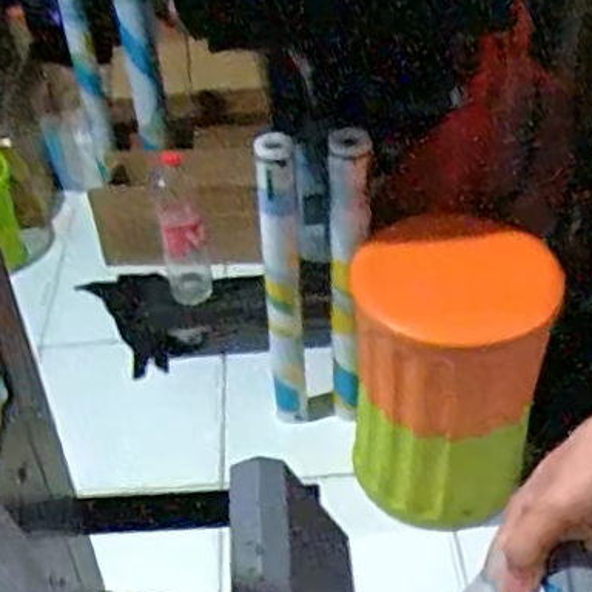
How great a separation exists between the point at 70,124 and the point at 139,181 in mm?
190

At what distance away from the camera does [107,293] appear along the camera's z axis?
5.790 feet

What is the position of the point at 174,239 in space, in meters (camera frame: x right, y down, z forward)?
(-0.233, -0.108, 1.655)

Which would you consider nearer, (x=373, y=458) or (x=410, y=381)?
(x=410, y=381)

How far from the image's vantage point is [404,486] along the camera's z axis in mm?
1370

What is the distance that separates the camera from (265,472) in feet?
2.052

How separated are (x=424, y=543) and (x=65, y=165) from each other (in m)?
1.030

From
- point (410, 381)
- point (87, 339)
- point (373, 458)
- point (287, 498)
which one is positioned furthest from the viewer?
point (87, 339)

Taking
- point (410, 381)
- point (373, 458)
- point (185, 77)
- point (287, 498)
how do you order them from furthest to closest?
point (185, 77)
point (373, 458)
point (410, 381)
point (287, 498)

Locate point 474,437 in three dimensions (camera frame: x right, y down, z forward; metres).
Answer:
(0.279, 0.221, 1.337)

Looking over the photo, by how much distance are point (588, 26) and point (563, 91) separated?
105 millimetres

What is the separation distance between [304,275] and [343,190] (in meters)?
0.192

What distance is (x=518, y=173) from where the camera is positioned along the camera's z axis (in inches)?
52.48

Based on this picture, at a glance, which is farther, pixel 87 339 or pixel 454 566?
pixel 87 339

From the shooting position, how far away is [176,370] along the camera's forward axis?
1688 mm

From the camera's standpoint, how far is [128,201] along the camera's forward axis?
185.7cm

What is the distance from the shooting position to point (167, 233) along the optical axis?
1.632 meters

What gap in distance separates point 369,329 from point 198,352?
1.716 ft

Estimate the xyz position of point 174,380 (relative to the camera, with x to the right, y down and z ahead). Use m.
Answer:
(-0.238, 0.165, 1.683)

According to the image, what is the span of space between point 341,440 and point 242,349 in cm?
27.8

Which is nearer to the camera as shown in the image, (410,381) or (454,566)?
(410,381)

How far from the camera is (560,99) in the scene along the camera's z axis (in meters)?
1.238

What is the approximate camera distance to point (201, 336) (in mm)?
1686
